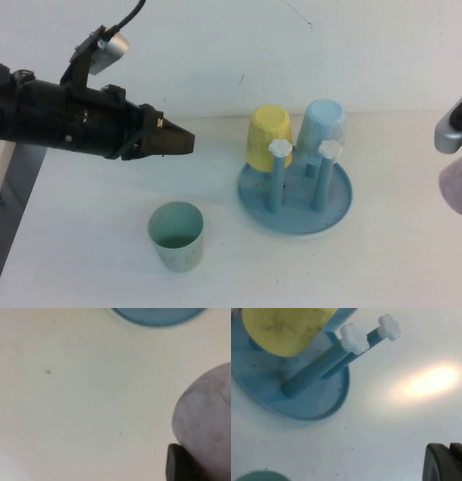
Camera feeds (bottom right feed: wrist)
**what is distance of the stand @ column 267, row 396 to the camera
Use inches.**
That's 13in.

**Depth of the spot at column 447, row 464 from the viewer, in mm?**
92mm, roughly.

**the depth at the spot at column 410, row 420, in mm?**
It's about 524mm away.

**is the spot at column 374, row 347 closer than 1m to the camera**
Yes.

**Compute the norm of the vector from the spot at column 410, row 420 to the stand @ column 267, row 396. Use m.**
Close to 0.29m.

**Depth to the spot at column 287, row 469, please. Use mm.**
Around 322mm.

